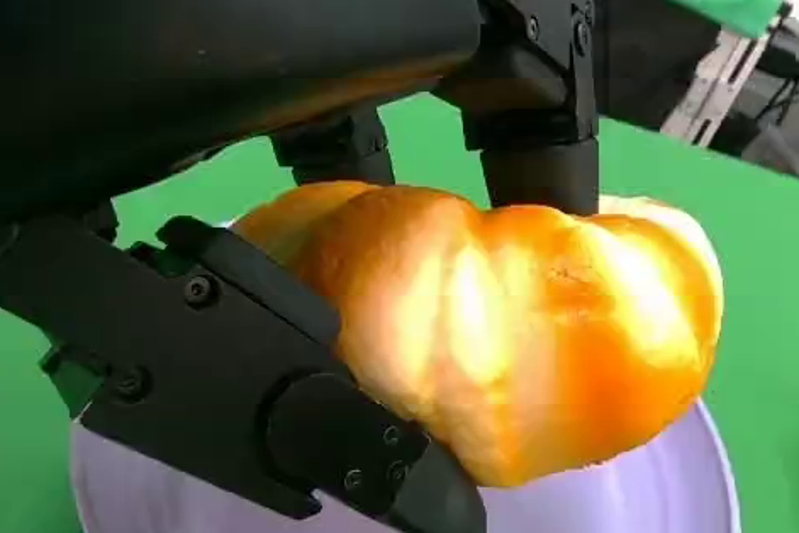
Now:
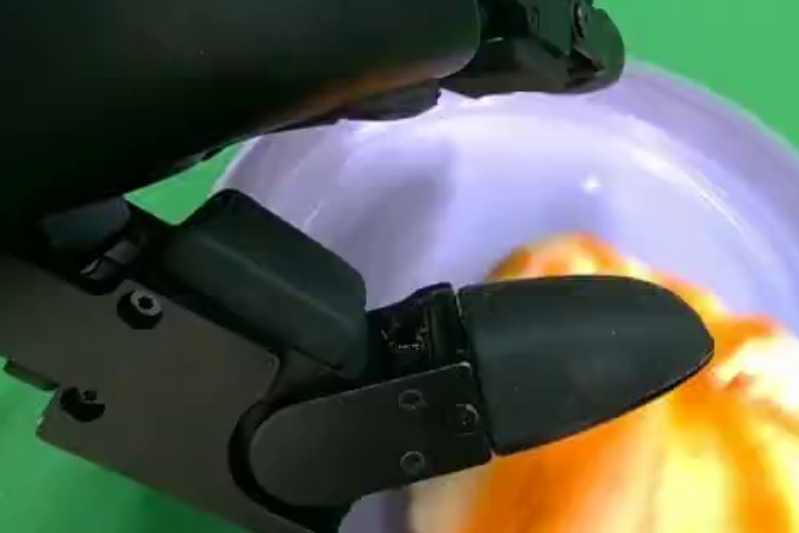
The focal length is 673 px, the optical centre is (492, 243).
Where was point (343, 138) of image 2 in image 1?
hidden
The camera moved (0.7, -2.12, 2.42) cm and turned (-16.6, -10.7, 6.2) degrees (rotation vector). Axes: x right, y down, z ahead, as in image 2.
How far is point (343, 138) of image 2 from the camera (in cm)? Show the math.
In image 1: hidden, so can't triangulate
Depth by eye ~ 22.5 cm
